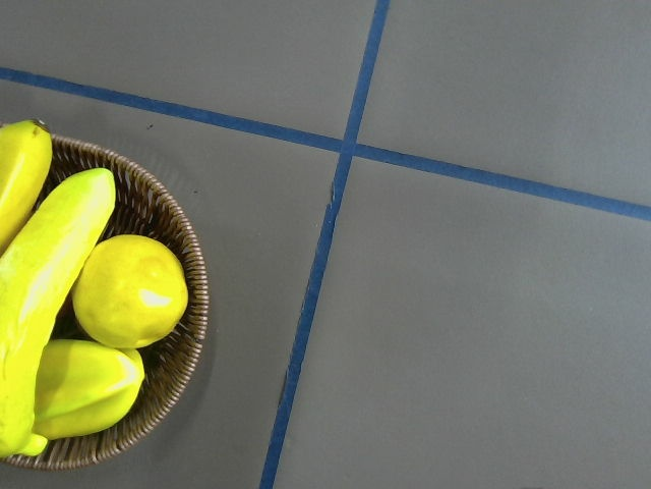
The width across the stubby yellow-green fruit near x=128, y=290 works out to 0.068 m.
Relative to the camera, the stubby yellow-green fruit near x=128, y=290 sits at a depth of 0.296 m.
